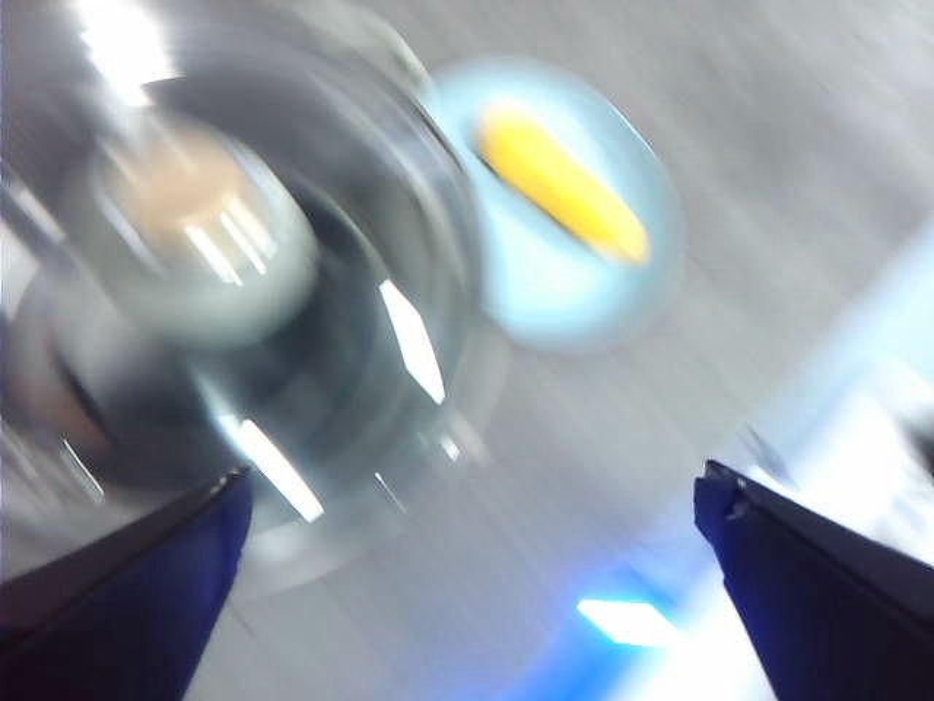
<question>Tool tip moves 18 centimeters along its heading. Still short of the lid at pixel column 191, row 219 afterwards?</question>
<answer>no</answer>
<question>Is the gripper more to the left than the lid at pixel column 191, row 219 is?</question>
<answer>no</answer>
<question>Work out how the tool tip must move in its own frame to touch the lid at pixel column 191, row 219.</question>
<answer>left by 9.1 centimeters, then up by 3.7 centimeters, then forward by 9.8 centimeters</answer>
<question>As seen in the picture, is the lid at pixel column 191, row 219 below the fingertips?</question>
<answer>no</answer>
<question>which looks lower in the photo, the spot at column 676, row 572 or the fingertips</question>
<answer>the spot at column 676, row 572</answer>
